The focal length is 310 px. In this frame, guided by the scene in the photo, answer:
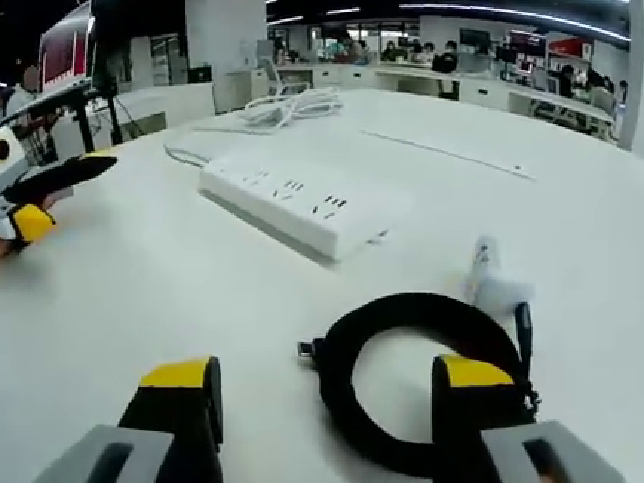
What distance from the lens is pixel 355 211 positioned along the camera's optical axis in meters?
0.223

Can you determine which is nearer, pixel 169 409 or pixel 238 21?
pixel 169 409

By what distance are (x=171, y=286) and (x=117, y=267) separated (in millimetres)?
65

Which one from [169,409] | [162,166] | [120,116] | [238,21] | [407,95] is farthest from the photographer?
[238,21]

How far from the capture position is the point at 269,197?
0.263m

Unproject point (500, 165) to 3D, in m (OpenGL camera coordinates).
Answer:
(0.252, 0.105, -0.380)

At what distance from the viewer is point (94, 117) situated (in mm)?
1466

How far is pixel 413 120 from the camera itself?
601 mm

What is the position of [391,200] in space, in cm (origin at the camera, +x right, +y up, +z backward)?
(5.7, 3.4, -25.5)

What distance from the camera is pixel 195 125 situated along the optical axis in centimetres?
64.8

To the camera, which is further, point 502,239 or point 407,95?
point 407,95

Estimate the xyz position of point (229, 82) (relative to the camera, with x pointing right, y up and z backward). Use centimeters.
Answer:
(-139.8, 236.6, -410.0)

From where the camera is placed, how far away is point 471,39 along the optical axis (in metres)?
3.757

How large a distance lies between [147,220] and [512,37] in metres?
5.458

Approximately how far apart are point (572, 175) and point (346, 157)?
0.356m

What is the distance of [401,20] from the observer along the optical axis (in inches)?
173.44

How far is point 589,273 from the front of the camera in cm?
19.2

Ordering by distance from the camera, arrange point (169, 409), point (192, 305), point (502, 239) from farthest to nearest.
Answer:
point (502, 239)
point (192, 305)
point (169, 409)

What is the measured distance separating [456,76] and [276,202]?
264.0cm

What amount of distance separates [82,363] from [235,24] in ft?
16.601

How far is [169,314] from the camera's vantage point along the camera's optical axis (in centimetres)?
18.3

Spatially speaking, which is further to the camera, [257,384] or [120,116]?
[120,116]

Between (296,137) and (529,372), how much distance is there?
18.56 inches
